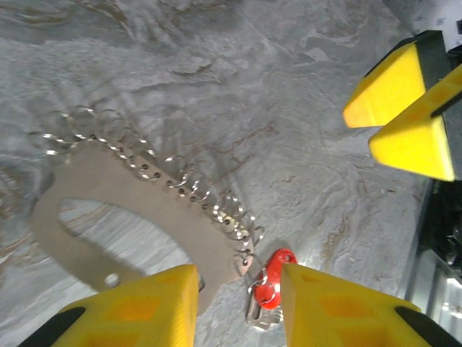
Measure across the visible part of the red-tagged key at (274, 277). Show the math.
Physical span ≈ 4.8 cm
Edges: (262, 307), (287, 249)
Span in the image = √((287 − 262)² + (307 − 249)²) = 63 px
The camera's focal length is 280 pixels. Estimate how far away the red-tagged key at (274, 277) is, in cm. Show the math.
Distance = focal length × physical span ÷ span in the image = 280 × 4.8 ÷ 63 = 21.3 cm
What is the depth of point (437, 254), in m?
0.30
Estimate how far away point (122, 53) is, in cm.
21.9
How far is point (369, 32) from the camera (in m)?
0.40
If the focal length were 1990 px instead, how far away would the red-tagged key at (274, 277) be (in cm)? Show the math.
Distance = focal length × physical span ÷ span in the image = 1990 × 4.8 ÷ 63 = 151.6 cm
